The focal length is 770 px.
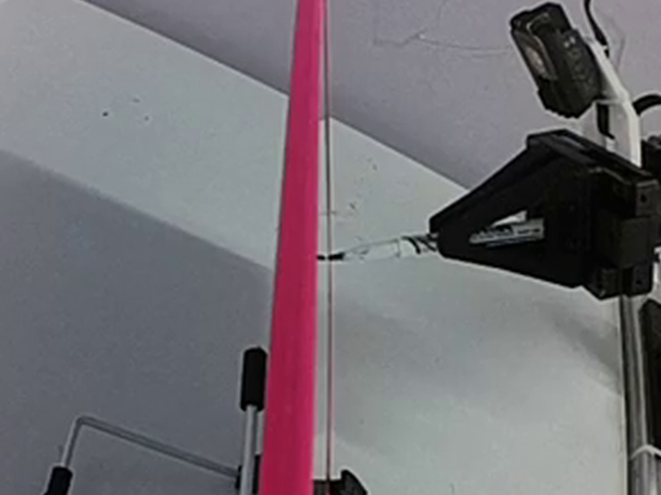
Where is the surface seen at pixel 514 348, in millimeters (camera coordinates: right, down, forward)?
(152, 81, 621)

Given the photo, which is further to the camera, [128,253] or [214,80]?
[214,80]

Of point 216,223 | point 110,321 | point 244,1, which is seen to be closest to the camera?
point 110,321

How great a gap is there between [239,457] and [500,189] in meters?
0.21

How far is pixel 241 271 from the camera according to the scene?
556 millimetres

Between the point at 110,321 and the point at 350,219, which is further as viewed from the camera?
the point at 350,219

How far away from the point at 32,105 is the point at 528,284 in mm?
466

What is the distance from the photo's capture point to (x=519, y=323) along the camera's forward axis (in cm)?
64.9

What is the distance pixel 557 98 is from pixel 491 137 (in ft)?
1.40

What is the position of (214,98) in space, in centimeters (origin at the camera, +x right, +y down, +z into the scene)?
(-10.9, -14.2, 72.1)

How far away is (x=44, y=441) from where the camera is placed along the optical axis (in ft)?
1.28

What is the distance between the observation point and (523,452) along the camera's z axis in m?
0.53

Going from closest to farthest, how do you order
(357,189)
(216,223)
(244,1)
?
(216,223) → (357,189) → (244,1)

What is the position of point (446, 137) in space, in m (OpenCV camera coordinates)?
(0.122, -0.117, 0.807)

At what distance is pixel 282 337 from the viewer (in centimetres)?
9.7

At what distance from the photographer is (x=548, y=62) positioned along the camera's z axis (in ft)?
1.20

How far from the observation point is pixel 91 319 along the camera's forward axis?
46.6 centimetres

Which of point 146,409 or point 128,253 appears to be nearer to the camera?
point 146,409

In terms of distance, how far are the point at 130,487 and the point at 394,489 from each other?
165 millimetres

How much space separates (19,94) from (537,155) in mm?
433

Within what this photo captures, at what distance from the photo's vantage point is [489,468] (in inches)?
19.98

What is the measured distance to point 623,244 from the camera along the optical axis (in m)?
0.37

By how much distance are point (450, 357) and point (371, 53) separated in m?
0.35
